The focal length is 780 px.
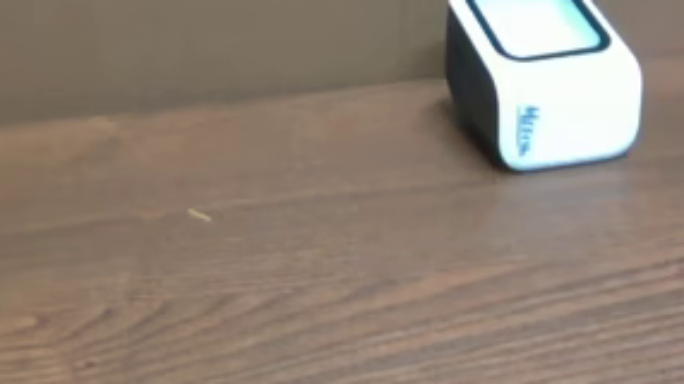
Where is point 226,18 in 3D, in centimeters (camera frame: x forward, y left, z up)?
(60.6, 9.1, 13.6)

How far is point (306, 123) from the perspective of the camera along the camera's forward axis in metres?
0.581

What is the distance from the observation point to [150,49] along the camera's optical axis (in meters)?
0.608

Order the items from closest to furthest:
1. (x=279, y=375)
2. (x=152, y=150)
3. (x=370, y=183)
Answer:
(x=279, y=375), (x=370, y=183), (x=152, y=150)

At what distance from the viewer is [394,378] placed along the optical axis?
0.350 meters

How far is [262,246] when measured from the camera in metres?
0.443

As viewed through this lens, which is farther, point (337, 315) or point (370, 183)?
point (370, 183)

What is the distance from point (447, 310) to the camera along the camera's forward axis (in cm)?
39.1

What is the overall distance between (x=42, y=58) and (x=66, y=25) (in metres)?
0.035

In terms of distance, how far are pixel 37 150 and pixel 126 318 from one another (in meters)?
0.228

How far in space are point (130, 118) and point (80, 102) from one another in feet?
0.183

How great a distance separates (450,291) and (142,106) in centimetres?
32.6

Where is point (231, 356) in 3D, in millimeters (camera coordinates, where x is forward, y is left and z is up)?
(361, 52, -77)

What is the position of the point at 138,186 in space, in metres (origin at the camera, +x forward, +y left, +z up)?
(0.504, 0.136, 0.004)

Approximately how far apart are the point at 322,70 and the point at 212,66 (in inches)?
3.50

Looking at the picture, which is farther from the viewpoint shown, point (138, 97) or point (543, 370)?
point (138, 97)

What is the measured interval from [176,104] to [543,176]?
288 mm

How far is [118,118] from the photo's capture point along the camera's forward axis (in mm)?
600

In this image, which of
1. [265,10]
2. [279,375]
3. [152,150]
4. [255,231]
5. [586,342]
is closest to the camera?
[279,375]

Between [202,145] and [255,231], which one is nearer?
[255,231]

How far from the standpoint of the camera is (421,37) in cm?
63.7

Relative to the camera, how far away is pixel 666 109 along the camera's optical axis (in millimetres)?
587

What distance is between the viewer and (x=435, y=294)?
0.403 m
